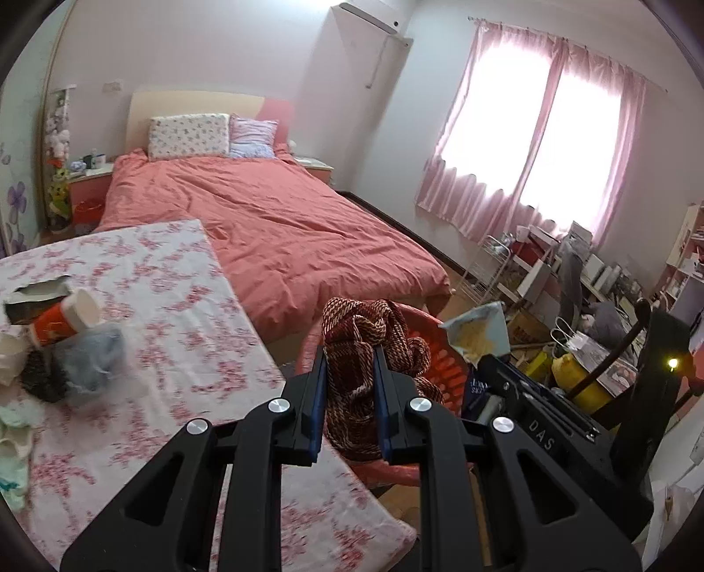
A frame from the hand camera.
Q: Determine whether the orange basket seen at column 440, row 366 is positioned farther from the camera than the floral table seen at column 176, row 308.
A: Yes
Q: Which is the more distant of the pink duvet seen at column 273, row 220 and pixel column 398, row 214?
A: Pixel column 398, row 214
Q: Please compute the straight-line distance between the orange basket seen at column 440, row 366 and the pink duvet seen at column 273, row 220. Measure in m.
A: 0.97 m
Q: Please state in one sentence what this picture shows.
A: A black gripper is positioned at a dark red checked cloth above a reddish basket in a bedroom.
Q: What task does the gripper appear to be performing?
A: Moving a checked cloth at a basket
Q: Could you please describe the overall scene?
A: The scene is a bedroom with a bed covered in coral-pink bedding and a bright window with pink curtains. In the foreground, a black two-fingered gripper is at a checked cloth over a reddish basket, beside a surface covered with a floral cloth that holds several small items. Assorted belongings are piled below the window on the right.
